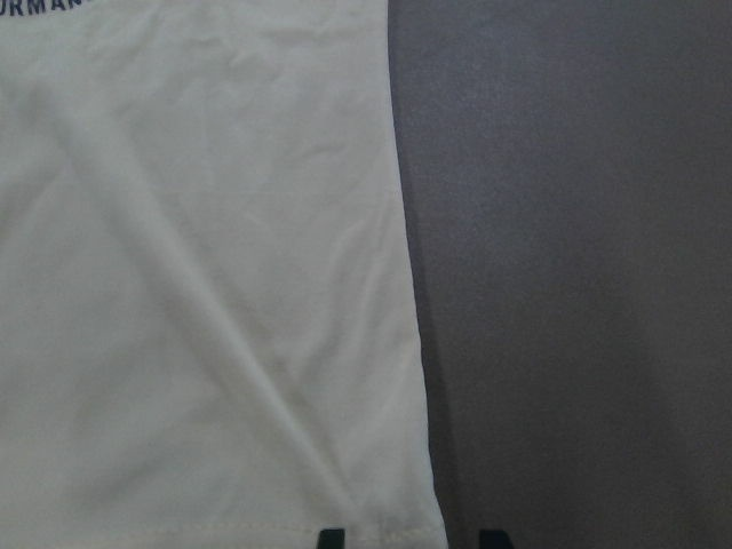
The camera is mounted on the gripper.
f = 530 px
Query: What distance is the spot at (15, 42) from the camera at? Report lengths in centimetres. Just the number.
Result: 22.3
Query: Quick check: how far is the spot at (15, 42) from the spot at (597, 160)? Report lengths in centimetres. Just the number.
Result: 24.7
Query: Measure how far the spot at (636, 249) and the spot at (138, 300) are from each other. Report lengths in centimetres. Just the number.
Result: 18.0
